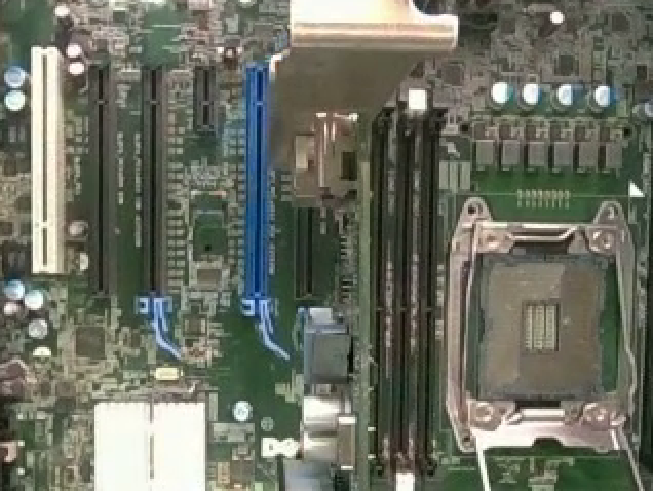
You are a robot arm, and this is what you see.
Distance, the spot at (x=48, y=134) to the spot at (x=598, y=305) in cm? Answer in JSON.
Answer: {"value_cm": 22.8}
The spot at (x=29, y=111) closer than 10 cm to the lens? Answer in JSON.
Answer: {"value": false}
What's the depth to the spot at (x=506, y=29) in cm? Answer in JSON.
Answer: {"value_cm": 33.9}
